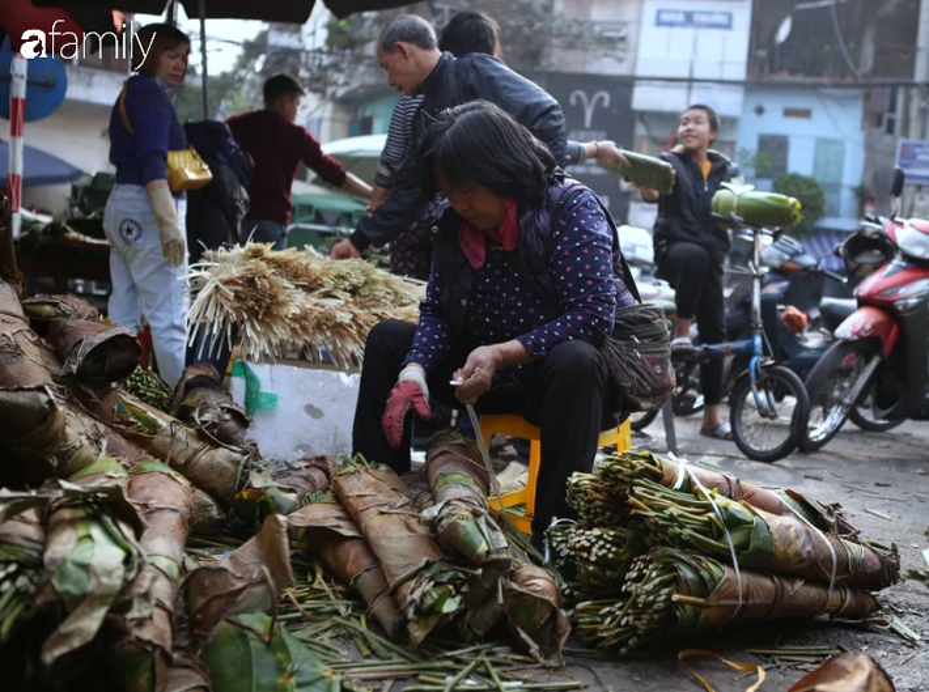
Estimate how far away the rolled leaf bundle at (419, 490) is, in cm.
260.2
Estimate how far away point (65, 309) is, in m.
2.94
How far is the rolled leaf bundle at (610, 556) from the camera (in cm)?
217.6
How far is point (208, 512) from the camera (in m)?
2.50
